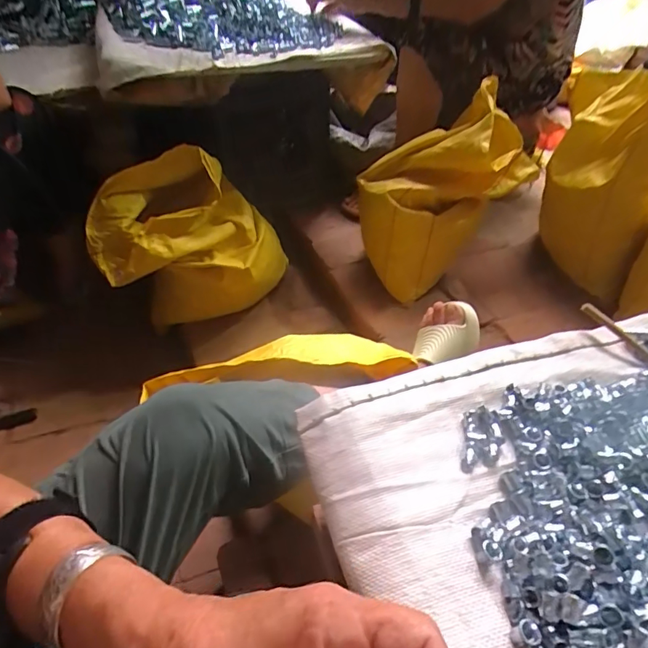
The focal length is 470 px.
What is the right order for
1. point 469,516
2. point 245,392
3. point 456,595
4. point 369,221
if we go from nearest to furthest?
1. point 456,595
2. point 469,516
3. point 245,392
4. point 369,221

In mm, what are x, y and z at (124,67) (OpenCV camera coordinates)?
(-365, -469, 855)

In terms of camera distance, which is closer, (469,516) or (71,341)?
(469,516)

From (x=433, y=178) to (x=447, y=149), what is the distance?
0.07 meters

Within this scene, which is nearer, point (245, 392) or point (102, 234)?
point (245, 392)

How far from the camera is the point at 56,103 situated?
892mm

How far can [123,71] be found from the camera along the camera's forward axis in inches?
33.98

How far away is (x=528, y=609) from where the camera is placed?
25.0 cm

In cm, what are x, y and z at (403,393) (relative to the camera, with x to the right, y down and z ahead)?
(6.0, 5.2, 35.3)

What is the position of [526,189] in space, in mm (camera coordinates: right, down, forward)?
(674, -447, 1553)

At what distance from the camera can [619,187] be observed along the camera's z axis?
41.11 inches

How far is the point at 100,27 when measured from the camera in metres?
1.13

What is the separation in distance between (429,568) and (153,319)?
37.79 inches

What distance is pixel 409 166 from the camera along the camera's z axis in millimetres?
1042

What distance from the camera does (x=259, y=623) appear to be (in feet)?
0.65

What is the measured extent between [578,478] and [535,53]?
1.31 meters

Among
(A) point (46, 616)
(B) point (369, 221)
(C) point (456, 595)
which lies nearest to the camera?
(A) point (46, 616)

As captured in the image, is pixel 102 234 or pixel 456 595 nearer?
pixel 456 595

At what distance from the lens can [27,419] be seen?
929 mm

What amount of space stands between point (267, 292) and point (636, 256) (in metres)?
0.87

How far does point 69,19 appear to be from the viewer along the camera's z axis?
3.619ft

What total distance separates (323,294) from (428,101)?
60.5 centimetres

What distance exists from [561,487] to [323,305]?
0.87 m
